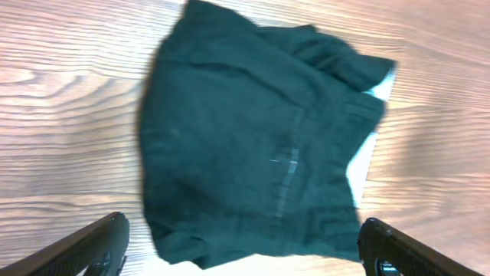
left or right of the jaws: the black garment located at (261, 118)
My answer: right.
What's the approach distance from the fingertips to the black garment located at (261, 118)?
About 0.19 meters, forward only.
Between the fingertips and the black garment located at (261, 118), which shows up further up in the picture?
The black garment located at (261, 118) is further up in the picture.
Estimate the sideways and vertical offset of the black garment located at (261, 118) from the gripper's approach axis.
Move the gripper 0.02 meters to the right and 0.03 meters down.
